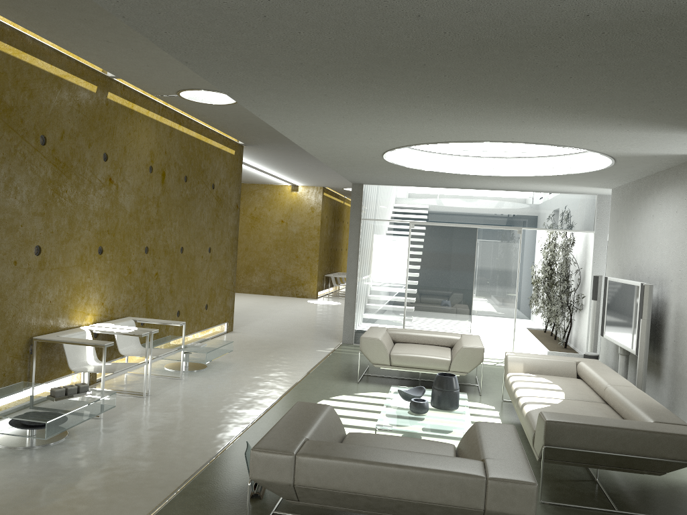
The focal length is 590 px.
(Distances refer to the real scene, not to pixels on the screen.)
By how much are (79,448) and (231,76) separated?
3015mm

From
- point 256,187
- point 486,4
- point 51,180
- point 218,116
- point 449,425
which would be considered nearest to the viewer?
point 486,4

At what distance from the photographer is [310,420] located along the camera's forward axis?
370 centimetres

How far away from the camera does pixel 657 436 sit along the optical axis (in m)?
3.93

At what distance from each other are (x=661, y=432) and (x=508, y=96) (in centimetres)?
243

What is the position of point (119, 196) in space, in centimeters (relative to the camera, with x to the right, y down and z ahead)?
(-252, -69, 669)

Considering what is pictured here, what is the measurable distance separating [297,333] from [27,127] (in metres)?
6.45

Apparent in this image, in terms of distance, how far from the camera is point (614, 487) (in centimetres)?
443

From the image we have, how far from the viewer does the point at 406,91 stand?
387 cm

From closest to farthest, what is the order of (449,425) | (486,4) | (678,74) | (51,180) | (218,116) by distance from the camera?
(486,4) < (678,74) < (449,425) < (51,180) < (218,116)

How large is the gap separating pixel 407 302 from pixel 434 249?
3.17ft

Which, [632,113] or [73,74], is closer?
[632,113]

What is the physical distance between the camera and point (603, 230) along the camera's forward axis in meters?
9.32

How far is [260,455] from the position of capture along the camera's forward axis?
10.3 ft

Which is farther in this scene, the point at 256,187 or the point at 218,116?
the point at 256,187

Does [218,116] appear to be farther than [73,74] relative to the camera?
Yes

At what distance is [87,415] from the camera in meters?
4.69

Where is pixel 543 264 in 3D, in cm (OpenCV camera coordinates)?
(405, 14, 1207)

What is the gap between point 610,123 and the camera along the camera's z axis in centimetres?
441

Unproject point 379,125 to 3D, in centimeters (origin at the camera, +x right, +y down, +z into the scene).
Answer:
(30, -111, 501)

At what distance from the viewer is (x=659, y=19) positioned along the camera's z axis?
2471mm

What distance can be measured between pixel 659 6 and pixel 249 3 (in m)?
1.67

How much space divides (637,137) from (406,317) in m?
5.51
